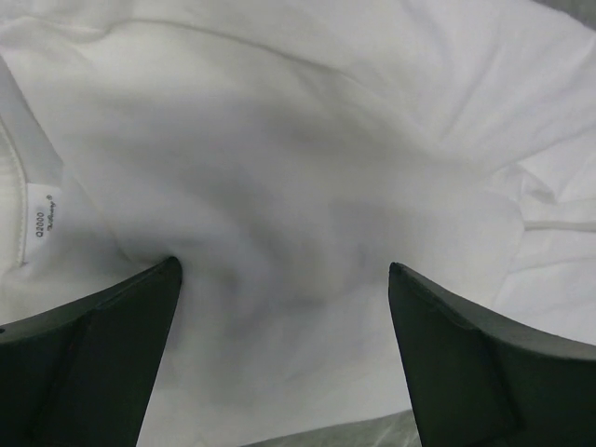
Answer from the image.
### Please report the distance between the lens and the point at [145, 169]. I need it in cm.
14.2 cm

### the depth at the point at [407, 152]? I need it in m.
0.182 m

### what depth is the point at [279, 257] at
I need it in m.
0.172 m

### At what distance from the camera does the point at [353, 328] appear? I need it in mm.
198 mm

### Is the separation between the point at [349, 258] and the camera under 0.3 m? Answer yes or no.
Yes

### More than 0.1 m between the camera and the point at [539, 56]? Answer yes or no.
Yes

